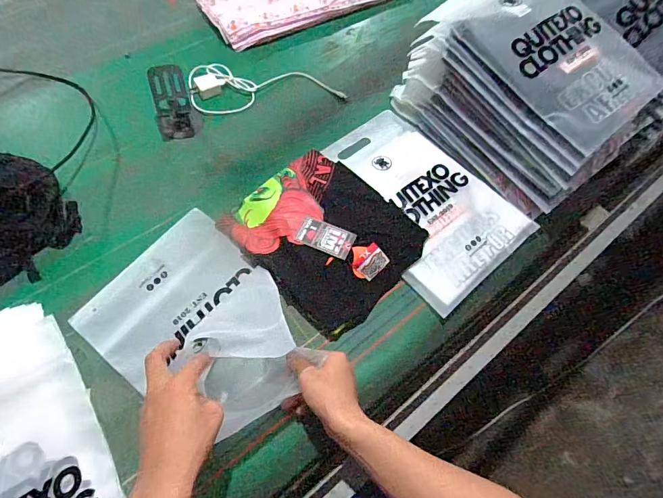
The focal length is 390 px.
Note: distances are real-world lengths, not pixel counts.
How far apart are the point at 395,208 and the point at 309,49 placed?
471mm

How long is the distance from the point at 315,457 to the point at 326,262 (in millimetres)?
270

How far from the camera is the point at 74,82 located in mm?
789

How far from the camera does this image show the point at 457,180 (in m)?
0.683

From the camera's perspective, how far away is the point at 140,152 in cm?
71.6

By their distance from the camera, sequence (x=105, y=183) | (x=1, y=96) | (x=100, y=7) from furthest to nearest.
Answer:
(x=100, y=7), (x=1, y=96), (x=105, y=183)

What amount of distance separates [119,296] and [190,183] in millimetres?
229

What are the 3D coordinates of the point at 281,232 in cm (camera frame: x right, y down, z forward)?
(-8.1, -2.7, 62.4)

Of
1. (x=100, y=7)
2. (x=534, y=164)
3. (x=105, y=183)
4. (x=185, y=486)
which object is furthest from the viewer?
(x=100, y=7)

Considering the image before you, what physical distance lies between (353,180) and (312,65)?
1.142 ft

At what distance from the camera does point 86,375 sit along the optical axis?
0.532 metres

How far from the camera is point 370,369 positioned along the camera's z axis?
552 millimetres

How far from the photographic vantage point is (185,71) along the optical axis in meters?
0.819

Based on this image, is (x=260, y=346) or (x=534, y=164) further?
(x=534, y=164)

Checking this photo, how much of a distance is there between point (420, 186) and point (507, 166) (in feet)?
0.487

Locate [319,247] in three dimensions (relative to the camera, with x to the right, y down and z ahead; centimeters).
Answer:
(-1.9, -0.2, 61.3)

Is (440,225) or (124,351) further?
(440,225)

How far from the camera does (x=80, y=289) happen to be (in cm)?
60.6

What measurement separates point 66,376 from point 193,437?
23.4 cm

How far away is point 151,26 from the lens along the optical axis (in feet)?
2.884

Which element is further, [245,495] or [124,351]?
[124,351]

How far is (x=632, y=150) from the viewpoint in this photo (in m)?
0.700

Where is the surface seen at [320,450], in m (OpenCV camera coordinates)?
(-0.015, 0.263, 0.503)
